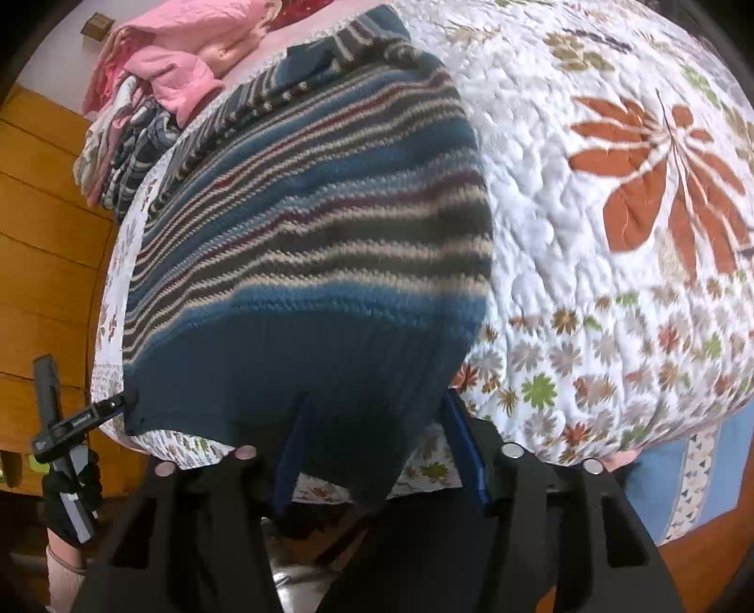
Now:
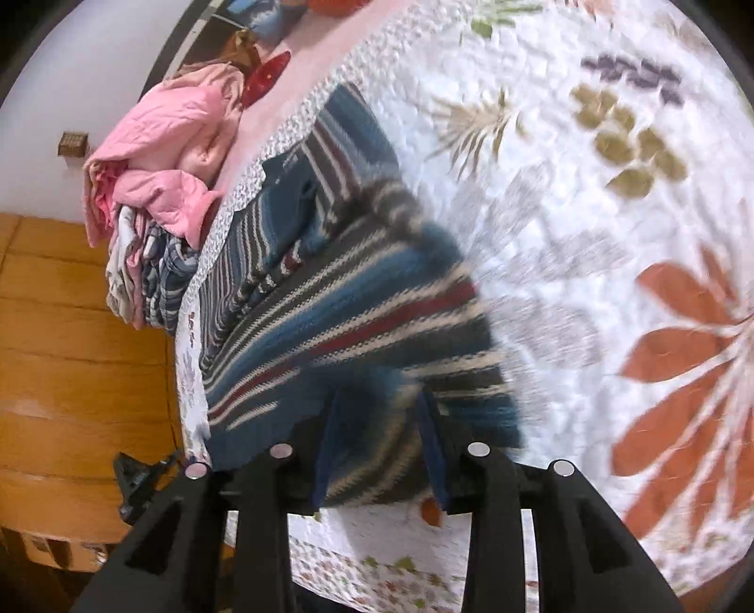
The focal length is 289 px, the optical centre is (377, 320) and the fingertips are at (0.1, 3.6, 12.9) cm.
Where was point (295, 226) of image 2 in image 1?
[307, 72]
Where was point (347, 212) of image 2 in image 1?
[361, 56]
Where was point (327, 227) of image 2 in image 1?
[340, 65]
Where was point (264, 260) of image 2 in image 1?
[268, 90]
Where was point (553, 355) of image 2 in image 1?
[510, 116]
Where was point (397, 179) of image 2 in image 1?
[409, 43]
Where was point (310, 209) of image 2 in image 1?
[327, 61]
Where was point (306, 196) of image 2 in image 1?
[325, 55]
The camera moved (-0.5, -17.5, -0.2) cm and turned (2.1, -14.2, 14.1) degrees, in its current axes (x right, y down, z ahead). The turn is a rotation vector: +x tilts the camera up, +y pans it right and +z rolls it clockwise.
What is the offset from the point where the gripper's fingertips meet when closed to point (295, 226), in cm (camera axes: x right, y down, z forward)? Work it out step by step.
Same point in image 1: (307, 72)
Lens distortion: too large to triangulate
Depth by eye ≈ 27.6 cm
Right of the camera ≈ -8.4 cm
Down from the camera ≈ -9.7 cm
Offset = (right, down, depth) − fingertips = (-8.4, -9.7, 27.6) − (0.1, 3.6, 12.9) = (-8.5, -13.3, 14.7) cm
Between the fingers? no
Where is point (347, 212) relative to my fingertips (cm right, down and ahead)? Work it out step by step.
Same point in image 1: (361, 56)
Lens distortion: too large to triangulate
Depth by eye ≈ 22.9 cm
Right of the camera ≈ -2.5 cm
Down from the camera ≈ -9.1 cm
Offset = (right, down, depth) − fingertips = (-2.5, -9.1, 22.9) − (0.1, 3.6, 12.9) = (-2.6, -12.7, 10.0) cm
Between the fingers? no
